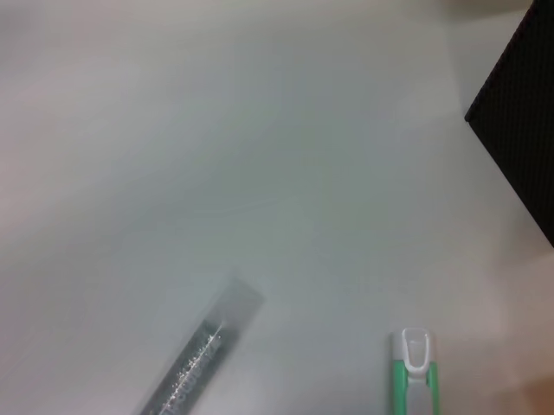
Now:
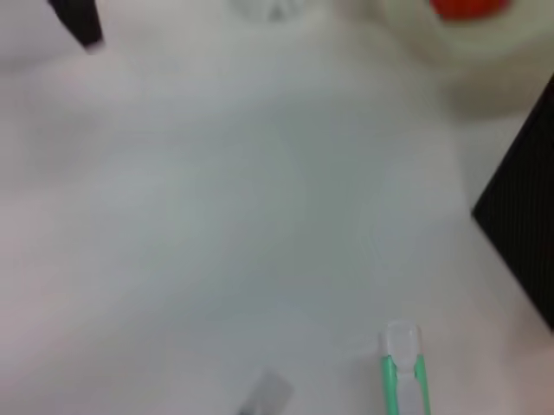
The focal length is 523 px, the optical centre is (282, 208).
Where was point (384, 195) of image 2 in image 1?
[371, 95]
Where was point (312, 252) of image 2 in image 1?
[287, 155]
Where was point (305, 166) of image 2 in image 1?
[283, 61]
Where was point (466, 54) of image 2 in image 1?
out of view
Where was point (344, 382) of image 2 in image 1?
[319, 293]
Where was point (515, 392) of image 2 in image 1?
[504, 305]
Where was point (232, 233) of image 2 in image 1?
[198, 134]
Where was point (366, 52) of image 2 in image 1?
out of view
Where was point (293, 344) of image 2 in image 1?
[264, 253]
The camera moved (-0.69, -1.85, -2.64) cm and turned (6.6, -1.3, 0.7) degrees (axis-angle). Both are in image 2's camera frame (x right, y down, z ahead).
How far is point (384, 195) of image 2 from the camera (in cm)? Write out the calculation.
Match in image 1: (371, 95)
Lens distortion: small
Without the rotation = (371, 95) rotated by (-6.6, 1.3, -0.7) degrees = (381, 155)
Parallax in y = 155 − 195 = -40 px
Pixels from centre = 155 − 208 = -53 px
Depth = (focal length × move down − pixels from centre × move ahead) / parallax = (523 × (-1.85) − (-53) × (-2.64)) / (-40) = (-967.55 − 139.92) / (-40) = -1107.47 / (-40) = 27.7 cm
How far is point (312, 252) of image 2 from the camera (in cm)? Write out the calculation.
Match in image 1: (287, 155)
Lens distortion: small
Without the rotation = (287, 155) rotated by (-6.6, 1.3, -0.7) degrees = (299, 215)
Parallax in y = 215 − 252 = -37 px
Pixels from centre = 215 − 208 = 7 px
Depth = (focal length × move down − pixels from centre × move ahead) / parallax = (523 × (-1.85) − 7 × (-2.64)) / (-37) = (-967.55 − (-18.48)) / (-37) = -949.07 / (-37) = 25.7 cm
